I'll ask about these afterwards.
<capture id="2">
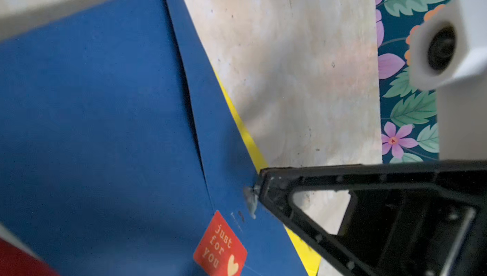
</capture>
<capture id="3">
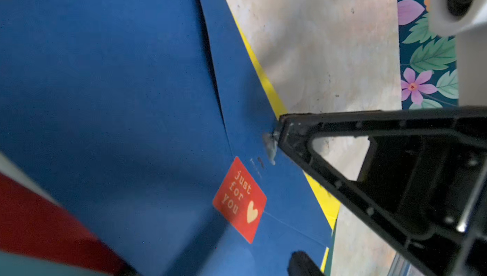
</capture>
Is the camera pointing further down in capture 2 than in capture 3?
no
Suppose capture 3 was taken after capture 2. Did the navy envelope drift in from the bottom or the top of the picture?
the bottom
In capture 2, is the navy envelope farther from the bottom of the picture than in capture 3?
no
